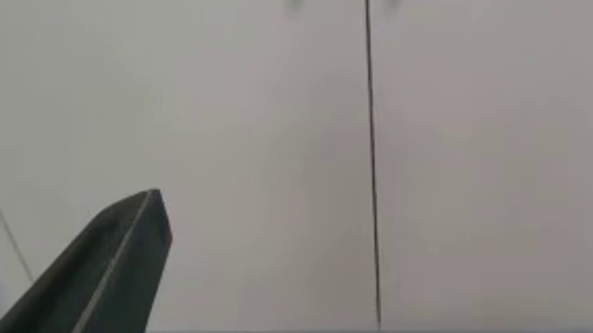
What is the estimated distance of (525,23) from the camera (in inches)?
21.16

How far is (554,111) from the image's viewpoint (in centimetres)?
57.8

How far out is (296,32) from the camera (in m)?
0.56

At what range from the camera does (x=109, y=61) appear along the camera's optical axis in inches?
23.51

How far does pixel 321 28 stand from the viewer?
561mm

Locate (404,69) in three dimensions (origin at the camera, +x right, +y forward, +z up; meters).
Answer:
(0.091, 0.572, 0.080)

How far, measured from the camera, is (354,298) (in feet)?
2.40

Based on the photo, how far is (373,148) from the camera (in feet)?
2.04

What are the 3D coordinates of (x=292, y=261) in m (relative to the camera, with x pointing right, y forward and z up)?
(-0.006, 0.707, -0.102)

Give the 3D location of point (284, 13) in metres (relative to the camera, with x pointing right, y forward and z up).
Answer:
(-0.010, 0.557, 0.120)

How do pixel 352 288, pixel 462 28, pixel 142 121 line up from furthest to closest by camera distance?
1. pixel 352 288
2. pixel 142 121
3. pixel 462 28

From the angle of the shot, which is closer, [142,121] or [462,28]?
[462,28]

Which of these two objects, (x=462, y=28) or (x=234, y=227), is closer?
(x=462, y=28)

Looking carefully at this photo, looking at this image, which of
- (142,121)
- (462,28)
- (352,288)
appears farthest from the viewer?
(352,288)

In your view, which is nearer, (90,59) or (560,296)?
(90,59)

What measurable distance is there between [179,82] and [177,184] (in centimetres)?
11.0

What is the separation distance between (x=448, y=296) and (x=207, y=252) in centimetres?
26.5

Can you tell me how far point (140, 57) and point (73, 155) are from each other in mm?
129

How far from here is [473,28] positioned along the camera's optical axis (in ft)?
1.79

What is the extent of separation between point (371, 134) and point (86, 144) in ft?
0.87

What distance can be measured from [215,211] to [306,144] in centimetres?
12.3

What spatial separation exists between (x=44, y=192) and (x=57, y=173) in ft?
0.10

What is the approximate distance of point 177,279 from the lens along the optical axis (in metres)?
0.74
